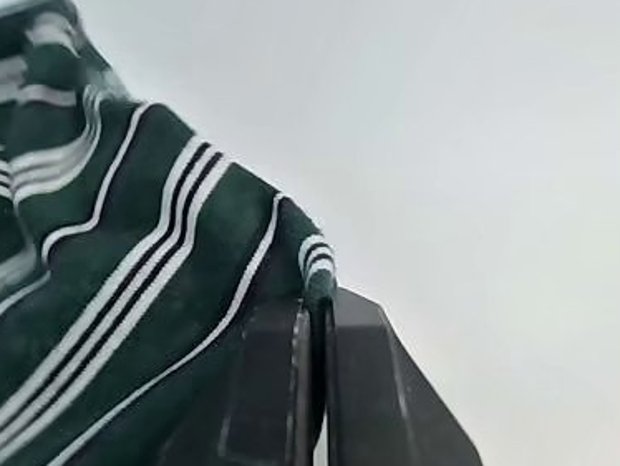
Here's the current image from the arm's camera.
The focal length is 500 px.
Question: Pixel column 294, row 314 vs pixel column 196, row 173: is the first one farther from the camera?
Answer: No.

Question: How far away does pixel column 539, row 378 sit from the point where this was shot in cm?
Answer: Roughly 10.3 centimetres.

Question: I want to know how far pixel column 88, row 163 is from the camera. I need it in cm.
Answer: Roughly 14.8 centimetres.

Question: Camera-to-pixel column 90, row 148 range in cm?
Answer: Roughly 15.2 centimetres.

